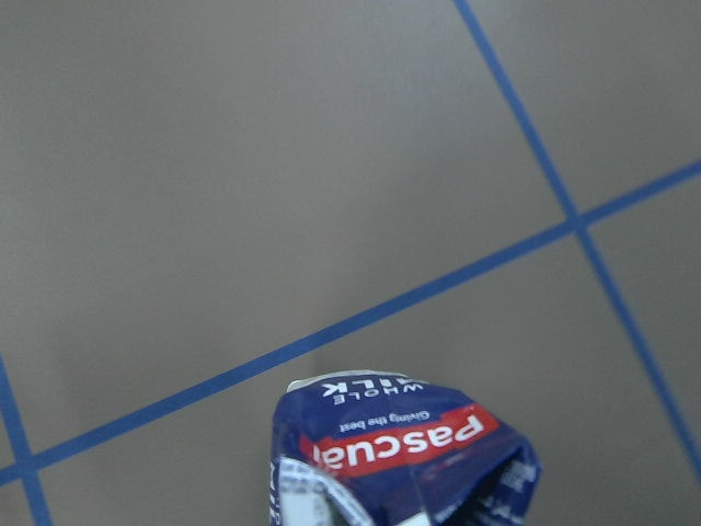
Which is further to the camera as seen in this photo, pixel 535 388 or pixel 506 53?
pixel 506 53

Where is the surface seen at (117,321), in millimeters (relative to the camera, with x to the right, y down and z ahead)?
(-153, 36, 334)

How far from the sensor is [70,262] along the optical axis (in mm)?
339

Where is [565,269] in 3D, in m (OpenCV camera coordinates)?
(0.155, 0.002, 0.367)

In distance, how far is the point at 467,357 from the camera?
1.144 ft

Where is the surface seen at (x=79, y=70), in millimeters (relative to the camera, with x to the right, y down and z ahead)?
(-195, -140, 365)

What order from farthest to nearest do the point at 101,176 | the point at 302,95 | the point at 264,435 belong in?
the point at 302,95
the point at 101,176
the point at 264,435

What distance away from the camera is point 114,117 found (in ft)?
1.18

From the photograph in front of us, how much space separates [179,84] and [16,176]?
0.13m

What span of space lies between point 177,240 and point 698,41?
441 millimetres

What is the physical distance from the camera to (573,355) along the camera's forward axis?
0.35 meters

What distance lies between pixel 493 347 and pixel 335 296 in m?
0.11

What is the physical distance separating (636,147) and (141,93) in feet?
1.22

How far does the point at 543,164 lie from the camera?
1.251 ft

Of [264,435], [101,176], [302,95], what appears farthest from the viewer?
[302,95]

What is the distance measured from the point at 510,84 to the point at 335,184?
15.9cm

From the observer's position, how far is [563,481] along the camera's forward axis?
0.34 metres

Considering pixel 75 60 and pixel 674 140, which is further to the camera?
pixel 674 140

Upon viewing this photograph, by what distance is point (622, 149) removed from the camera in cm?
38.9

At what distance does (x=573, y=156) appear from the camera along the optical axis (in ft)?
1.26

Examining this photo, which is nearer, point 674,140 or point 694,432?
point 694,432

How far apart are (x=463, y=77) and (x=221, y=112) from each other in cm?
18.4

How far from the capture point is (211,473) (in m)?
0.32
